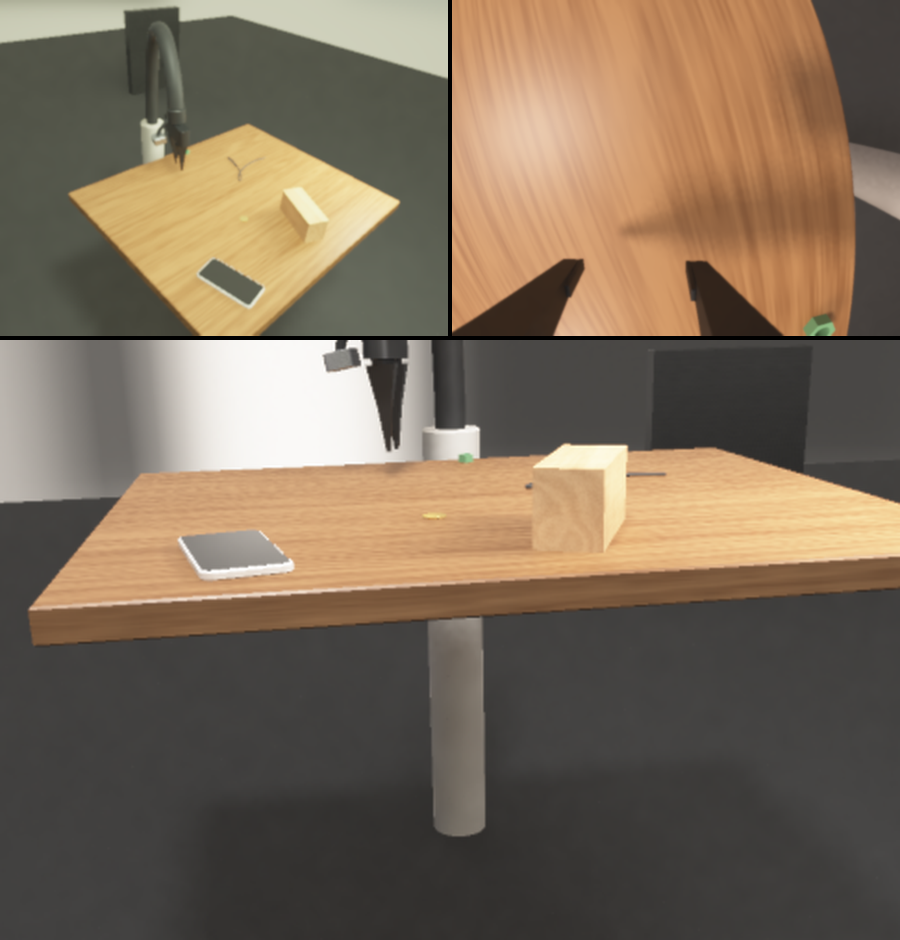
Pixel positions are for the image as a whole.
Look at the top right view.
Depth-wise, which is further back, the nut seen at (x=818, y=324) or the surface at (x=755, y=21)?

nut seen at (x=818, y=324)

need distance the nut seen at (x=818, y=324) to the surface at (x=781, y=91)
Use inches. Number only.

5.8

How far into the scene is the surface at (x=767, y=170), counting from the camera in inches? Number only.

5.1

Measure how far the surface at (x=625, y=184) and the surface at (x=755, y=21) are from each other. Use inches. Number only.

4.0

